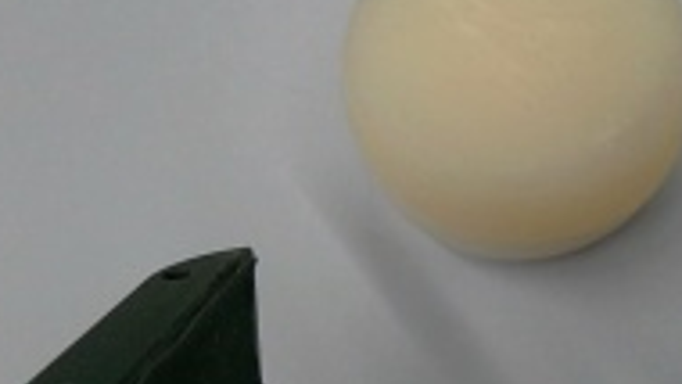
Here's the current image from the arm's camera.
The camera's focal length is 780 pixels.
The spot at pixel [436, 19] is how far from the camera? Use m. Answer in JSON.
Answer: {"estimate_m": 0.139}
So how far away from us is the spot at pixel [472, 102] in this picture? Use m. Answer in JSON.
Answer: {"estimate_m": 0.132}
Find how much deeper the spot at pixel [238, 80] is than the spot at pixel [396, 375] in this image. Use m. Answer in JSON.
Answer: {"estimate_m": 0.039}
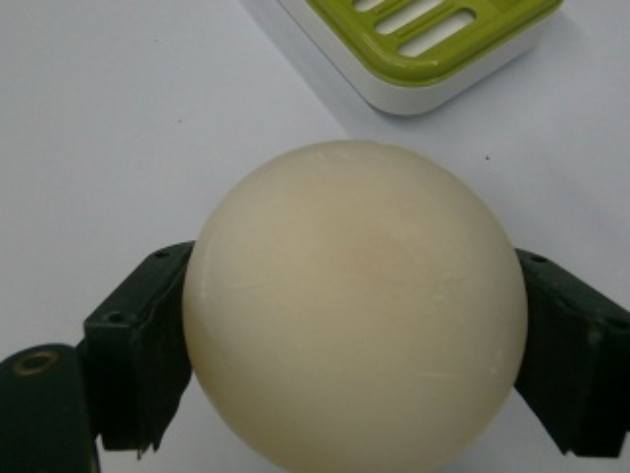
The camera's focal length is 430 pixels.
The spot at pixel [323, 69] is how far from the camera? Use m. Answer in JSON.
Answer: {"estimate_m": 0.201}
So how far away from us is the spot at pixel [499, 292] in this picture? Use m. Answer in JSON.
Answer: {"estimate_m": 0.073}
